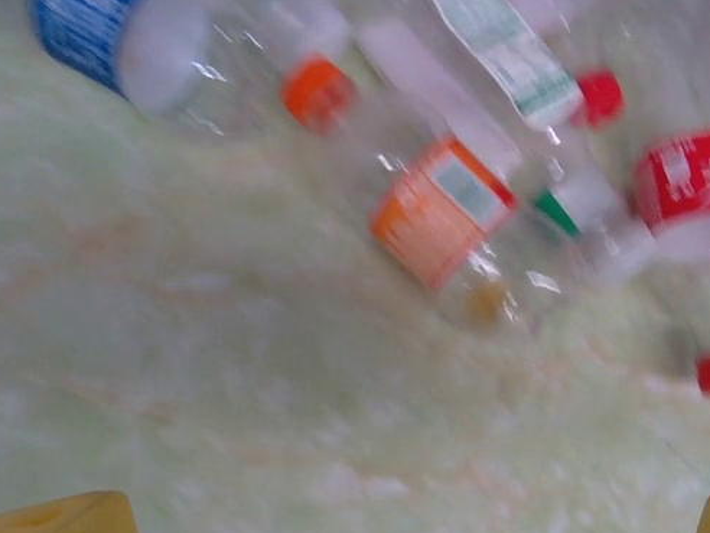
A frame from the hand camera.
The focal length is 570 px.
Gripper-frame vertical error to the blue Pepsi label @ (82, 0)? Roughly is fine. 0.07 metres up
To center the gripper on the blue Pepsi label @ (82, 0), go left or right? left
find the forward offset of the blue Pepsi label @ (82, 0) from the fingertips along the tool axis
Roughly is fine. 0.18 metres
